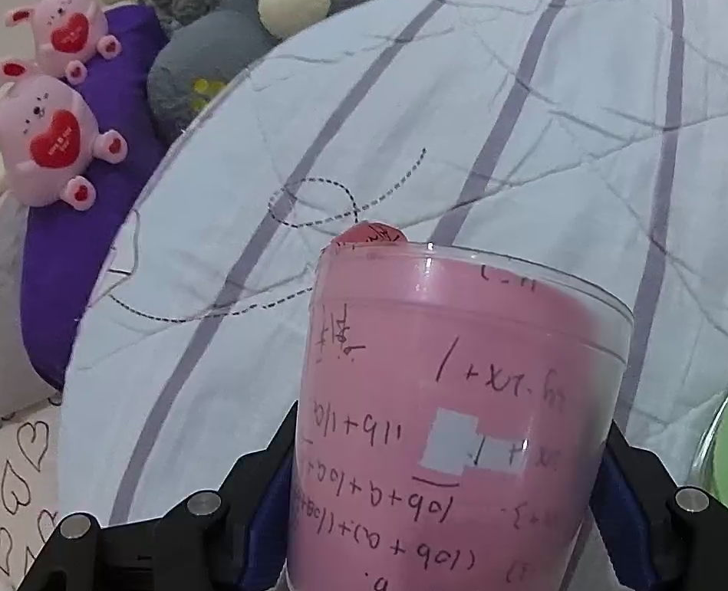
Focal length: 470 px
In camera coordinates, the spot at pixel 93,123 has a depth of 15.6 inches.
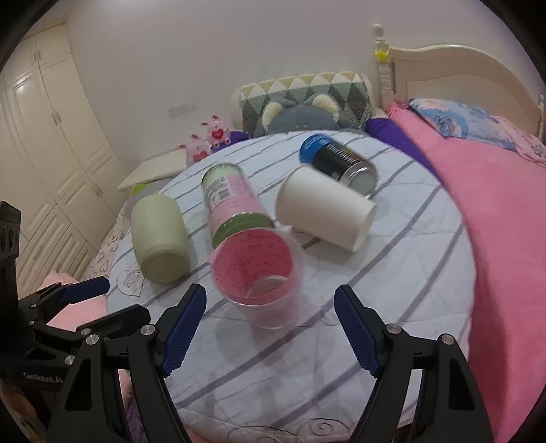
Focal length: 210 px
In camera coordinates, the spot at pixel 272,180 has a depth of 13.0 inches.
